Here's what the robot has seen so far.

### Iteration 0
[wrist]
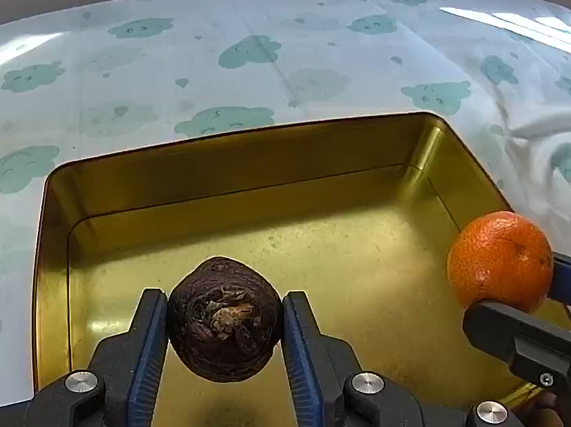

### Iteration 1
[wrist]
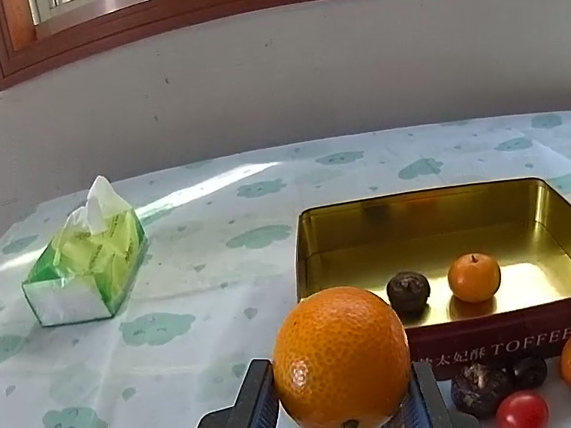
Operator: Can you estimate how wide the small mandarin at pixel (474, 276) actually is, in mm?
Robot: It's about 42 mm across.
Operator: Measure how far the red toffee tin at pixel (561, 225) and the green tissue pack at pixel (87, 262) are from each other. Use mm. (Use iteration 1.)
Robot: They're about 440 mm apart.
